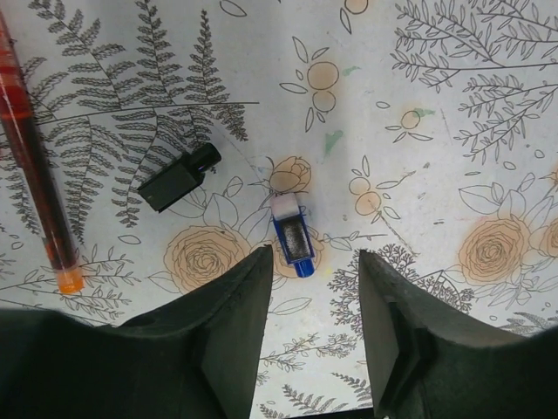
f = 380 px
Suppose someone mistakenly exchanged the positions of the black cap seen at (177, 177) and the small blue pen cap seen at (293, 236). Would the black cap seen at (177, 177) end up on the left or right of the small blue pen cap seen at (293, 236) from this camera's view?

right

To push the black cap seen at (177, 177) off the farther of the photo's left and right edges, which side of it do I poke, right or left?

left

